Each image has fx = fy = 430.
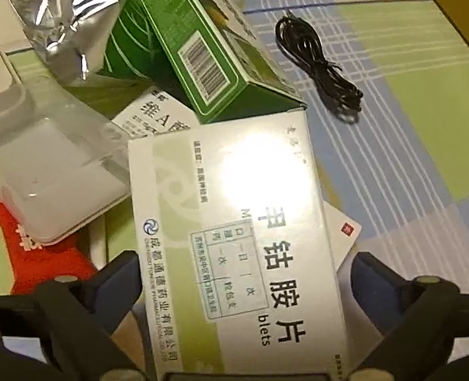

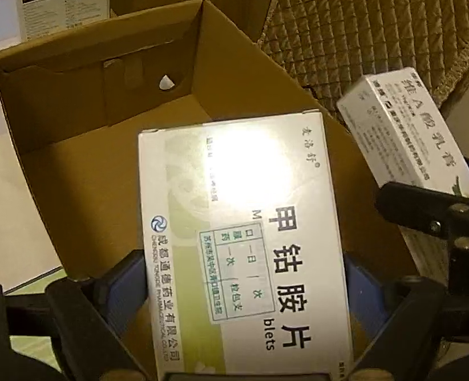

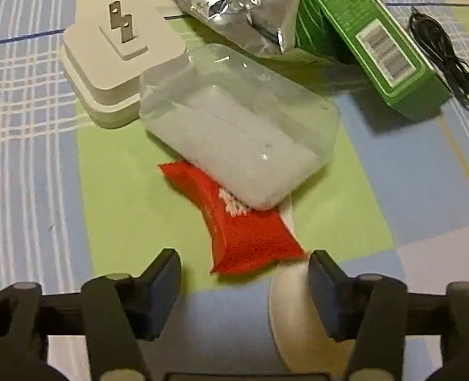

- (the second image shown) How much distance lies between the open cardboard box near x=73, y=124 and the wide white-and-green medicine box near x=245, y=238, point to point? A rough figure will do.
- About 32 centimeters.
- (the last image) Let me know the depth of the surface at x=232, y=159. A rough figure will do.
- About 19 centimeters.
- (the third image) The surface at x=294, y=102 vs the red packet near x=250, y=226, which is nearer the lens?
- The red packet near x=250, y=226.
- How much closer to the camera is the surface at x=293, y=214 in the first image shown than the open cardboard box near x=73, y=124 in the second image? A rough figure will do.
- 26 centimeters.
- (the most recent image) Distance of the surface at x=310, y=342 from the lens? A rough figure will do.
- About 18 centimeters.
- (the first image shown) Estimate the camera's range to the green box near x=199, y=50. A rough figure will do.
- About 20 centimeters.
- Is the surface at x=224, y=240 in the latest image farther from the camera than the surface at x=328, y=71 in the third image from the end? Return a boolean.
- False
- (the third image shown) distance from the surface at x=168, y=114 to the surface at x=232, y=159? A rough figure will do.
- About 4 centimeters.
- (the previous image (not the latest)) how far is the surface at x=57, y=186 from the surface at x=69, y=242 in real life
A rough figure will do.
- About 6 centimeters.
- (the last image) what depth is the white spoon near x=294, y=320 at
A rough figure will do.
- About 18 centimeters.
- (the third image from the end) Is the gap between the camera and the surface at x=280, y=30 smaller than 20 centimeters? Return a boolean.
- False
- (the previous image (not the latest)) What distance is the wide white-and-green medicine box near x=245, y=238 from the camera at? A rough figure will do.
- About 15 centimeters.
